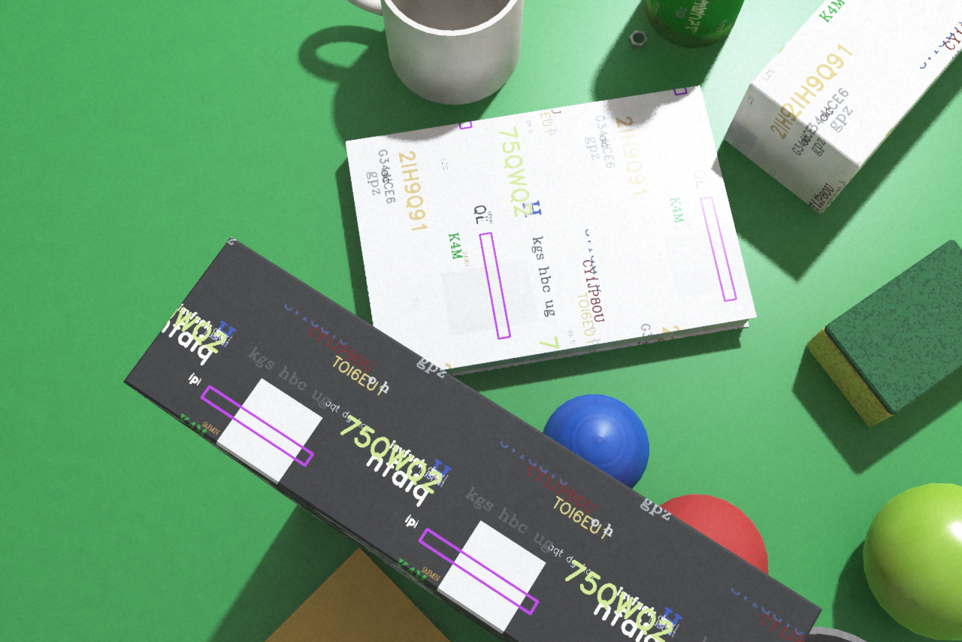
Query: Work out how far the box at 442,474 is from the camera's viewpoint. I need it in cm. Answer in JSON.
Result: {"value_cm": 30.9}
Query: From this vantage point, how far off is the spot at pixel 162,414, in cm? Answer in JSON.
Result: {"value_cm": 62.7}
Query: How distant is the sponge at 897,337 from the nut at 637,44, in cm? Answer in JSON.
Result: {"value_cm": 23.1}
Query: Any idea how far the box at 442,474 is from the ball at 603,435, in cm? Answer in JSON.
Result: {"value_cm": 26.8}
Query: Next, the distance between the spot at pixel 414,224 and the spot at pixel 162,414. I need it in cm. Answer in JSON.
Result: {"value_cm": 17.4}
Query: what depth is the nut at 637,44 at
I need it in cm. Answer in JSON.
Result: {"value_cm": 68.2}
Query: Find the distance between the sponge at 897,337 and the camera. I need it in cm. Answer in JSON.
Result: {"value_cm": 59.6}
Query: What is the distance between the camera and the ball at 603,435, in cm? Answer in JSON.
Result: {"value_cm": 56.7}
